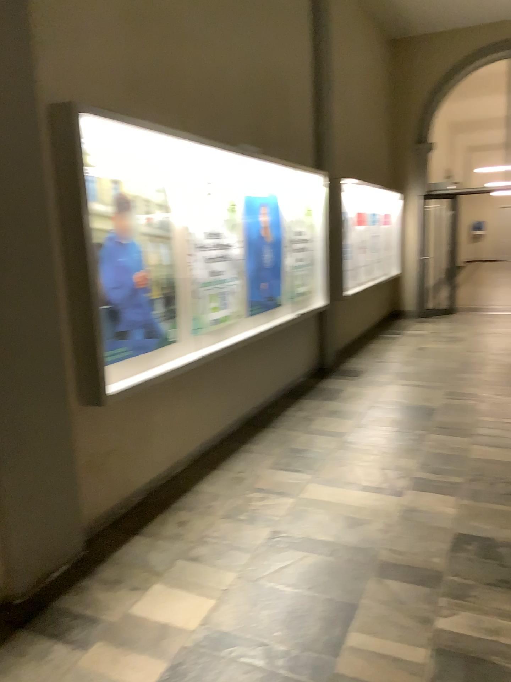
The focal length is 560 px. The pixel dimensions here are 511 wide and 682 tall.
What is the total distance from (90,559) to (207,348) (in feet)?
5.35

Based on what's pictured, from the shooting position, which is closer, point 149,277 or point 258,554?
point 258,554

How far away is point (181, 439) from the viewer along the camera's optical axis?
3807 millimetres

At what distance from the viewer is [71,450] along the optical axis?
2.70 m

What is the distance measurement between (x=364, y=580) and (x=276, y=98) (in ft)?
13.2

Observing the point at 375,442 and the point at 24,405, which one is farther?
the point at 375,442

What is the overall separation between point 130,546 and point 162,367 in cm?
106

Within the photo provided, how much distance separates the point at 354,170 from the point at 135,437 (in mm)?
1948

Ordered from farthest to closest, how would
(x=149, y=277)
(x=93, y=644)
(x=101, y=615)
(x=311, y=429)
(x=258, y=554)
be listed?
(x=311, y=429) > (x=149, y=277) > (x=258, y=554) > (x=101, y=615) > (x=93, y=644)

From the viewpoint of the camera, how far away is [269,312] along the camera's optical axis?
16.4 feet

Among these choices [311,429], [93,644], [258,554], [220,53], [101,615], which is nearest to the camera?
[93,644]

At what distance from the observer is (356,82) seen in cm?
256

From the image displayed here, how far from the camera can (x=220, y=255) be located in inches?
163

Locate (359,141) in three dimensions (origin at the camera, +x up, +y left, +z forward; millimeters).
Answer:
(824, -450, 2420)

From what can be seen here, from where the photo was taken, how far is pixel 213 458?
4.07 metres

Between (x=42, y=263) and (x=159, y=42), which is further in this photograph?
(x=159, y=42)

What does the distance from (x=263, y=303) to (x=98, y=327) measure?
218 cm

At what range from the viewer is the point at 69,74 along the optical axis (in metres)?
2.75

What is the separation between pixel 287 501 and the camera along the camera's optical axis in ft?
11.0

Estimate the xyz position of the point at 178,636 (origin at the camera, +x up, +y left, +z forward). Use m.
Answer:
(-1.20, 0.30, 2.24)

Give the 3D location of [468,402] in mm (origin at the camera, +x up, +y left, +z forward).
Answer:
(-602, -1875, 4945)

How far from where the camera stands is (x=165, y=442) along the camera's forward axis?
11.9 ft

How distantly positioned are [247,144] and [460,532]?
319 centimetres
